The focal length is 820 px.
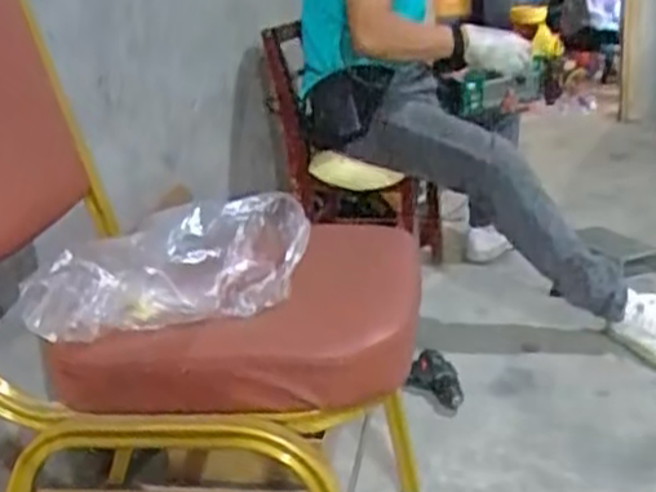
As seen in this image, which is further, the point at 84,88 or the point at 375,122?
the point at 375,122

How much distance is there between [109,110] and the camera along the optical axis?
1330 mm

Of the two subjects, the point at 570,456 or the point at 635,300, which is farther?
the point at 635,300

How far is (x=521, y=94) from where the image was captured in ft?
5.895

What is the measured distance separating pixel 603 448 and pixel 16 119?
104.2 cm

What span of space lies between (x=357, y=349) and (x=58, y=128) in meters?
0.522

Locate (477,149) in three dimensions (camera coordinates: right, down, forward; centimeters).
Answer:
(30.7, -20.0, 170.2)

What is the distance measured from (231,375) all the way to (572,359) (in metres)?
1.078

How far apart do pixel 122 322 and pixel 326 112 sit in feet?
3.270

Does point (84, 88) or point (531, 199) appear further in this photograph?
point (531, 199)

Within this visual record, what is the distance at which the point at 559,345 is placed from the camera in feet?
5.743

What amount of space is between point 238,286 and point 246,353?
0.289 feet

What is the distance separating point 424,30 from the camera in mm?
1464

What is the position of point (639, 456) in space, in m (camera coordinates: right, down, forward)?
(0.508, 0.343, 1.368)

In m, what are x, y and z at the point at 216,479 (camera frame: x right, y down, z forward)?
(-0.145, 0.302, 1.074)

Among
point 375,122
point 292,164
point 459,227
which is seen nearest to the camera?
point 375,122

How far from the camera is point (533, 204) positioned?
4.791 feet

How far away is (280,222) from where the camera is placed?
32.90 inches

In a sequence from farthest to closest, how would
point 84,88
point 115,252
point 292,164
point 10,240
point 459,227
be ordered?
point 459,227
point 292,164
point 84,88
point 10,240
point 115,252

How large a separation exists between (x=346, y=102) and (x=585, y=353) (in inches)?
27.91

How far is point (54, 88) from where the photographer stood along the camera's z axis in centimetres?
103.5

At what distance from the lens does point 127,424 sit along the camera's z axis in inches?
32.13

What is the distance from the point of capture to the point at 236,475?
106.4cm
